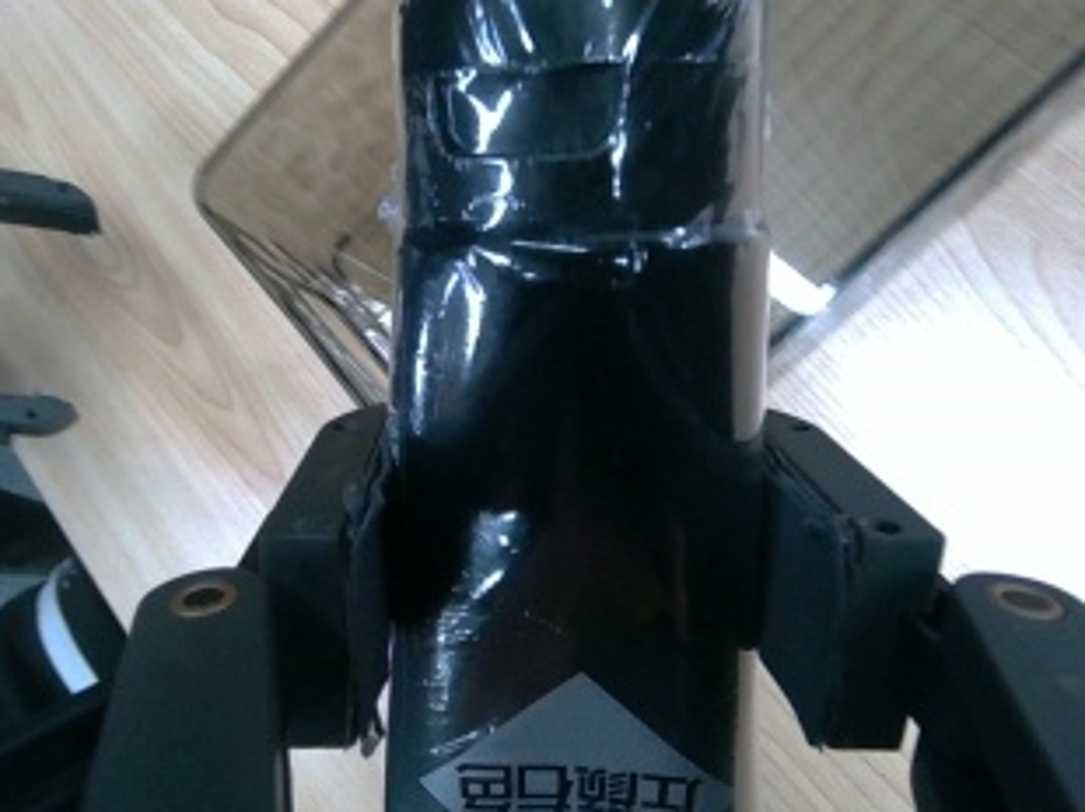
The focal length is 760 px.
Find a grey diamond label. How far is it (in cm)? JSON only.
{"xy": [575, 775], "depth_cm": 7.7}
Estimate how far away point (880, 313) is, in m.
0.233
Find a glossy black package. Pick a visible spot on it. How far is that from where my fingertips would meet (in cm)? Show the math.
Where the fingertips would meet: at (559, 463), depth ≈ 11.2 cm
Glossy black package: at (575, 421), depth ≈ 7.4 cm
Forward = object depth - fingertip depth = 7.4 - 11.2 = -3.8 cm
Right of the fingertips ≈ -0.1 cm
Down from the fingertips ≈ -0.6 cm
Total distance = √(forward² + right² + down²) = √((-3.8)² + (-0.1)² + (-0.6)²) = 3.8 cm
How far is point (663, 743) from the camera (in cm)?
7.6
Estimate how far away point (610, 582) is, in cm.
7.6
